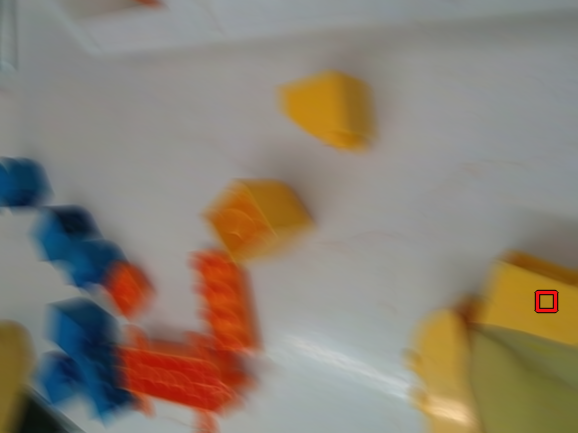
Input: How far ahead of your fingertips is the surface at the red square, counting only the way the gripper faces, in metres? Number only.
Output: 0.049
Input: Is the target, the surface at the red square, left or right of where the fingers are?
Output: right
